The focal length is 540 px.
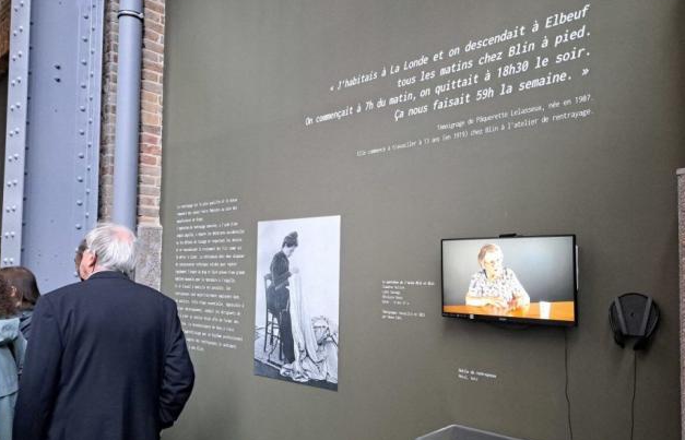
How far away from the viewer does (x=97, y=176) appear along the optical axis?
4.59 m

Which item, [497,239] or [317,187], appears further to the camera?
[317,187]

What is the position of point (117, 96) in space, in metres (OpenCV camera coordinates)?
(-1.83, -1.00, 4.38)

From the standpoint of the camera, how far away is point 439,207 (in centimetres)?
264

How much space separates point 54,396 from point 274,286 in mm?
1473

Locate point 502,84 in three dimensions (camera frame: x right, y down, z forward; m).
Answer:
(0.73, -0.62, 2.44)

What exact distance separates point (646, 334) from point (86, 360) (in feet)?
7.11

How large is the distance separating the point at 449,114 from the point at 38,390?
7.06 feet

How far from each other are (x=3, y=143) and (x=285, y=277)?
543 cm

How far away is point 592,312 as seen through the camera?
2097 mm

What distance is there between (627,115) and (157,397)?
2.31 m

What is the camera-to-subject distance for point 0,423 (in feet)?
7.11

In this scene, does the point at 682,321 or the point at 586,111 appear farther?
the point at 586,111

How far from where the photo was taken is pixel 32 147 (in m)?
4.34

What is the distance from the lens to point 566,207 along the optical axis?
2.20m

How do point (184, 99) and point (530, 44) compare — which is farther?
point (184, 99)

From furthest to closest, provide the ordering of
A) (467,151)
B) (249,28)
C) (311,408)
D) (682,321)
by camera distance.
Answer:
1. (249,28)
2. (311,408)
3. (467,151)
4. (682,321)

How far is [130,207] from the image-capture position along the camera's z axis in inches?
170

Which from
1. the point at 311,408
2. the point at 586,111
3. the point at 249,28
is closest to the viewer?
the point at 586,111

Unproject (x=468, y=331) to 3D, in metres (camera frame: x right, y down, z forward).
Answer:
(0.58, 0.51, 2.46)

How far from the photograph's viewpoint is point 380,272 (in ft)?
9.38

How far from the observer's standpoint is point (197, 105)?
4231 mm

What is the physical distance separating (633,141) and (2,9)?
22.7 feet
